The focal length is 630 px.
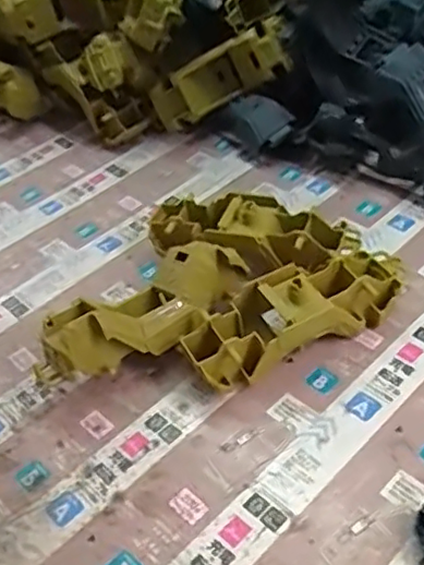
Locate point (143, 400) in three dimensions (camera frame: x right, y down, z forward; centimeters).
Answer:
(-5.0, 8.7, 46.1)

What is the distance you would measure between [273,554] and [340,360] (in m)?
0.16

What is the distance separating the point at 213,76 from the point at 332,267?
1.058ft

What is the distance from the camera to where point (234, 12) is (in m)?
0.69

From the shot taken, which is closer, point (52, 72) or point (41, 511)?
point (41, 511)

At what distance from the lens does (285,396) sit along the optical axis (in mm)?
450

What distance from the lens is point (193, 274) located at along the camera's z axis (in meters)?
0.48

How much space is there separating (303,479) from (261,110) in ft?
1.34

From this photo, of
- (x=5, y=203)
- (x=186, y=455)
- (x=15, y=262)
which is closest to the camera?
(x=186, y=455)

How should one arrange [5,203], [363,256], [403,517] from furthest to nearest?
[5,203] → [363,256] → [403,517]

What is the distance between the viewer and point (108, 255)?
595 millimetres

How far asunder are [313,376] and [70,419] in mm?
180

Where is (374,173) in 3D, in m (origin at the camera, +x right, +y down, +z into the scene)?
(0.163, -0.108, 0.648)

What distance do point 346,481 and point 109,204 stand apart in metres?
0.38

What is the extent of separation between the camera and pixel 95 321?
0.45m

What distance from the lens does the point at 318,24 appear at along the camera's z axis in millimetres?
650

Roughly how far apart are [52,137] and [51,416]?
0.42m

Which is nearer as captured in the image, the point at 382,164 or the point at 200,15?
the point at 382,164

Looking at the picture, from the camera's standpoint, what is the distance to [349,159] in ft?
2.19

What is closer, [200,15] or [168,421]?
[168,421]

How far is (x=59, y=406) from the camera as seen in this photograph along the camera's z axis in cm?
46.8

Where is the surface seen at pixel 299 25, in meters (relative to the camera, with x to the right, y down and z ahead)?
(0.087, -0.253, 0.654)

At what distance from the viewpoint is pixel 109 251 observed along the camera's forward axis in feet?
1.96
